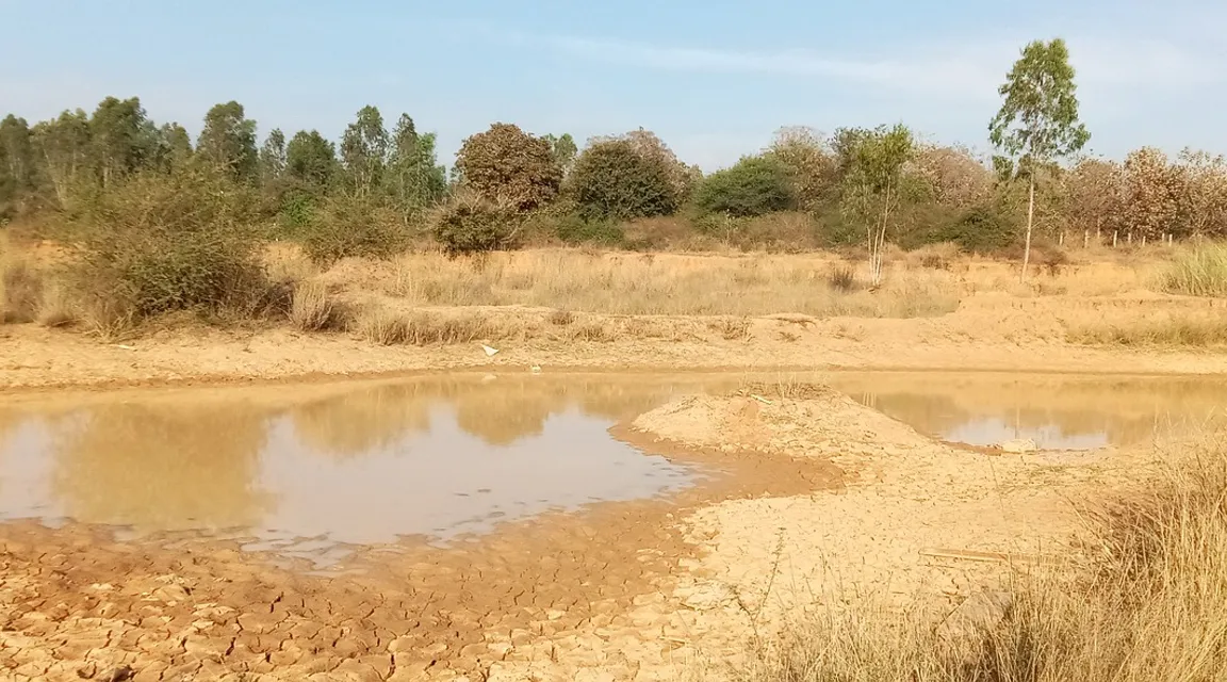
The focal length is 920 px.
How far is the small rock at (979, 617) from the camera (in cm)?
463.7
